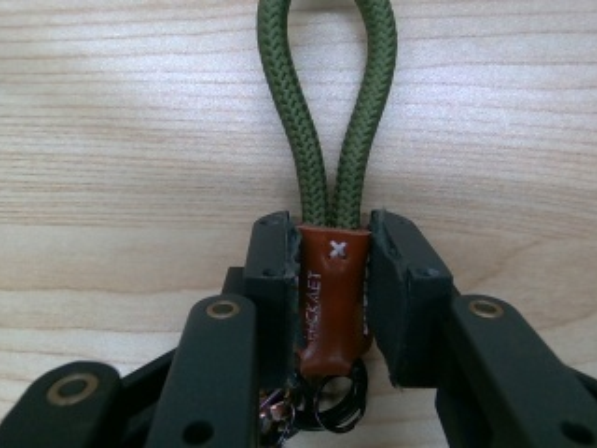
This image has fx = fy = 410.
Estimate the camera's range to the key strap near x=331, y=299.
Looking through the camera, the key strap near x=331, y=299 is about 8.3 cm away.
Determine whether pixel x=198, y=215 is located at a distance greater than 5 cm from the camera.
Yes.
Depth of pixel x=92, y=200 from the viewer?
Seen from the camera, pixel x=92, y=200 lies at a depth of 11.4 cm.
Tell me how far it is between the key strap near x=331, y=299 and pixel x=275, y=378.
The key strap near x=331, y=299 and pixel x=275, y=378 sit about 1.9 cm from each other.
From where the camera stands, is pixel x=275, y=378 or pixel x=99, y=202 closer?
Pixel x=275, y=378 and pixel x=99, y=202 differ in depth, and the closer of them is pixel x=275, y=378.
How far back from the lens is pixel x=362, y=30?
Seen from the camera, pixel x=362, y=30 lies at a depth of 10.4 cm.
